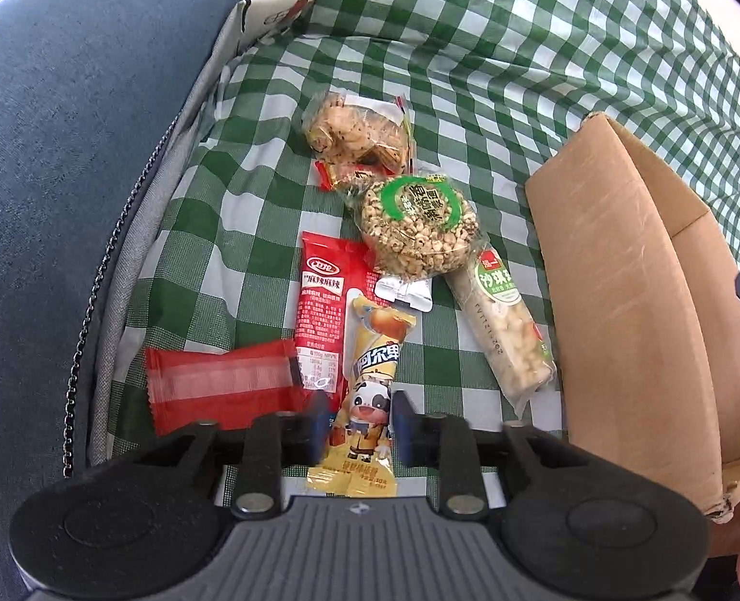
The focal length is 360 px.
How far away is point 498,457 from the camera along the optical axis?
0.085 meters

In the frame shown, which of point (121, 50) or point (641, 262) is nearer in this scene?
point (121, 50)

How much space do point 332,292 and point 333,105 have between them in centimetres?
15.4

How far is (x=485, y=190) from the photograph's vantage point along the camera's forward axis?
335 millimetres

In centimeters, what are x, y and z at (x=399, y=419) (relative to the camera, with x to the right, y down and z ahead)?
(0.9, 3.8, 11.0)

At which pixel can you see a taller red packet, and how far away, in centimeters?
[326,304], 21.2 centimeters

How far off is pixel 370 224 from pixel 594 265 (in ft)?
0.606

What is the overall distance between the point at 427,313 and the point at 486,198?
0.158 metres

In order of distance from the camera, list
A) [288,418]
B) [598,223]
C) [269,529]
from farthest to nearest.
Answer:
1. [598,223]
2. [288,418]
3. [269,529]

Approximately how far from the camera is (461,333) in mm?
249

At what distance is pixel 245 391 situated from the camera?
0.158 m

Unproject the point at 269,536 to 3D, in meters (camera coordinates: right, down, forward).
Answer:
(-0.016, 0.039, 0.048)

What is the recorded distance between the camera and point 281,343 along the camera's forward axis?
18.5 cm

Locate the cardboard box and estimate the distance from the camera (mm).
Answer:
(627, 300), 210 mm

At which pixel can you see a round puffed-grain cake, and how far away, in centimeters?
[418, 227], 22.6 centimeters

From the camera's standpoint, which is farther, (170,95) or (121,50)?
(170,95)

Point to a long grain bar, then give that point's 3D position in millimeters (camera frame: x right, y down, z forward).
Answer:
[509,333], at (95, 22, 230)

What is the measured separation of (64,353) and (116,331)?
0.128ft

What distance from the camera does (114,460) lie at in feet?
0.198

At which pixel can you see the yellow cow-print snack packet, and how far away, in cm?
(367, 405), 13.8 cm

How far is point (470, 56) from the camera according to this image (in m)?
0.392

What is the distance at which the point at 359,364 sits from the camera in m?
0.148

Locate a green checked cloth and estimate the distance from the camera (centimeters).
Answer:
[256,194], 23.5 centimeters
